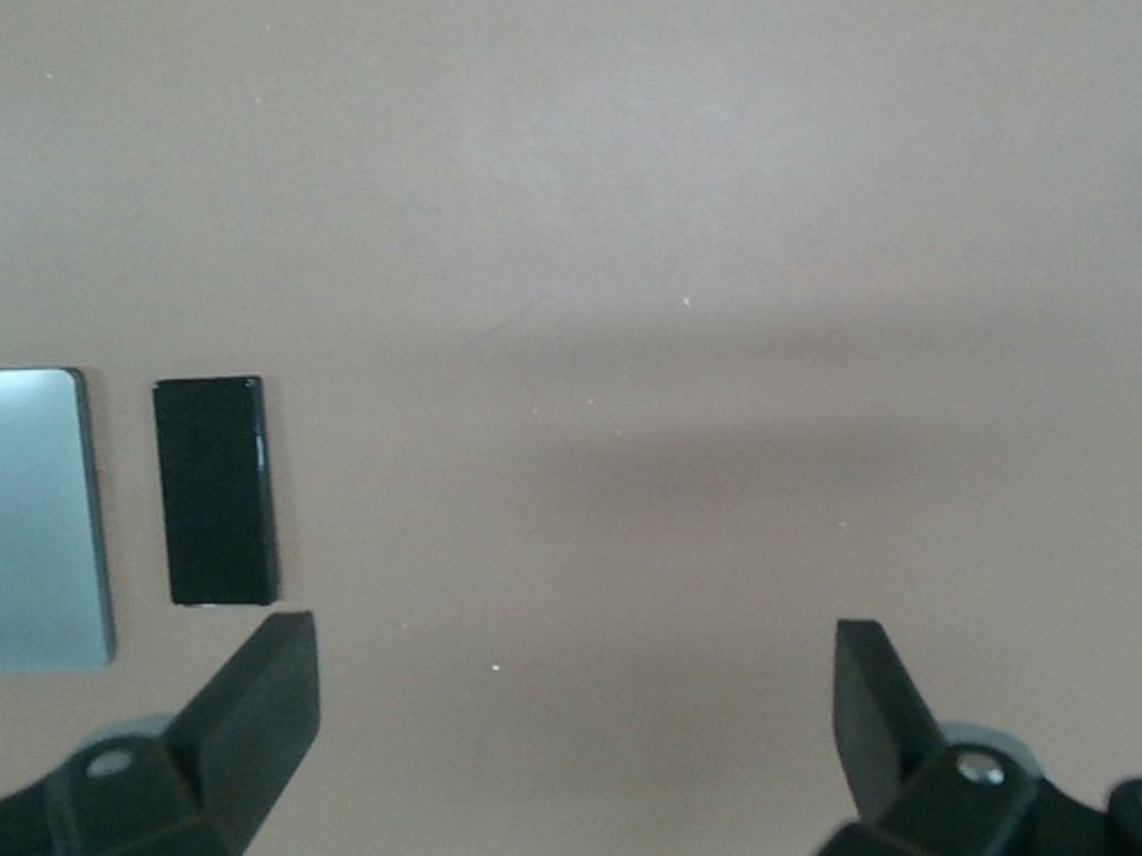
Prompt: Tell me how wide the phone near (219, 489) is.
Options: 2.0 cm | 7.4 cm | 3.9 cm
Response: 7.4 cm

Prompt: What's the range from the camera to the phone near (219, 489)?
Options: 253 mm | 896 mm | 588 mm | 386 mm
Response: 588 mm

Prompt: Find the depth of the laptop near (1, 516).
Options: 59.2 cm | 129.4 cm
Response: 59.2 cm

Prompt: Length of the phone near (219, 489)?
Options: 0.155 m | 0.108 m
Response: 0.155 m

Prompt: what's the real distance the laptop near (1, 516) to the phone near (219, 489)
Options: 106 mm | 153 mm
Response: 153 mm

